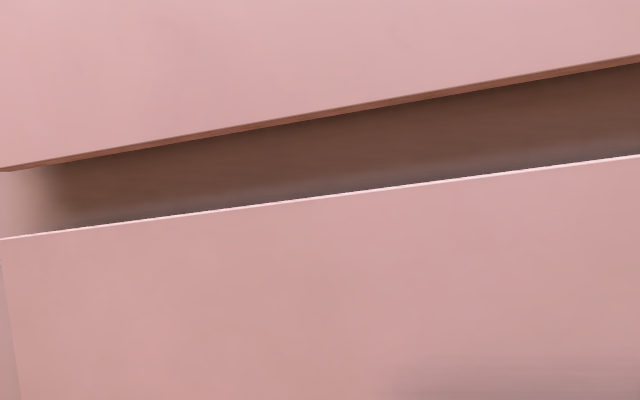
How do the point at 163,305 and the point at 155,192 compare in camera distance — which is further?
the point at 155,192

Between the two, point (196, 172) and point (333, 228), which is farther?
point (196, 172)

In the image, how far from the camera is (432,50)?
0.31 metres

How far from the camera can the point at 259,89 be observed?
13.48 inches

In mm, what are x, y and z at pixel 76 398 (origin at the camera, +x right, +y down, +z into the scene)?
(-210, 171, 397)

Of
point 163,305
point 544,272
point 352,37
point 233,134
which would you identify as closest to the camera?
point 544,272

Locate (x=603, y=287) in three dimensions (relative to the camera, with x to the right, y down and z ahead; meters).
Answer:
(0.181, 0.056, 0.294)

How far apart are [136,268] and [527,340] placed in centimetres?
29.9

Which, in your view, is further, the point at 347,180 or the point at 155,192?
the point at 155,192

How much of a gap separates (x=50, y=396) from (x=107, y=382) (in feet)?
0.20

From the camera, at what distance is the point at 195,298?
36.4cm

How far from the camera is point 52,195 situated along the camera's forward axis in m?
0.45

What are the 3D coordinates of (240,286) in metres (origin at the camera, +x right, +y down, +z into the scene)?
(-0.061, 0.067, 0.355)

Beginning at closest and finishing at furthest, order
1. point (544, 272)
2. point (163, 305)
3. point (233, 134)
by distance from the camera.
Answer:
point (544, 272) → point (163, 305) → point (233, 134)

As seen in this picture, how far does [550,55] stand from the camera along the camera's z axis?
294 millimetres

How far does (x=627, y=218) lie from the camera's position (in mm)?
289

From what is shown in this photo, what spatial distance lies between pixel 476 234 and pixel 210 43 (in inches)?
9.43

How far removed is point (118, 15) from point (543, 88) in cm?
33.4

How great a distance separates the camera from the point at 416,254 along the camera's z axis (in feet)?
1.05

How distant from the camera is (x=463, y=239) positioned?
31.3cm

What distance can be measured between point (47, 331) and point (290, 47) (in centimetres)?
31.9

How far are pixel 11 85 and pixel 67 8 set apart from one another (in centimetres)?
8.4

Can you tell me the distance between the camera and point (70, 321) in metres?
0.39
